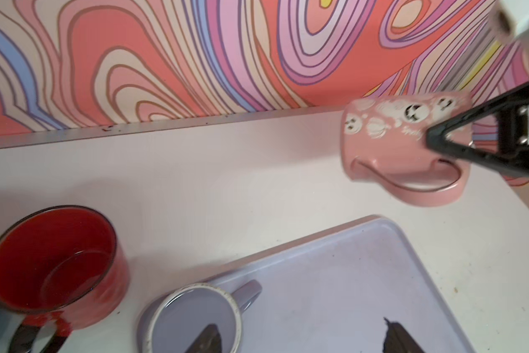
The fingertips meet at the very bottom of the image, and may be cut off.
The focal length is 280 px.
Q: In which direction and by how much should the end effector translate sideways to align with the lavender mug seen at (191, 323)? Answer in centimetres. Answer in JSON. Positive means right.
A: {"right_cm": -9.3}
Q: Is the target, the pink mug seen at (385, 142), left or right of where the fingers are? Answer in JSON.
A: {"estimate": "right"}
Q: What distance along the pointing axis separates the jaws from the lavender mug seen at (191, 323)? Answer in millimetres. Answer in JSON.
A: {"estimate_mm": 101}
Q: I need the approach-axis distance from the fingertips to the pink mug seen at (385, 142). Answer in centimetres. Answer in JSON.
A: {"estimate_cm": 18.8}
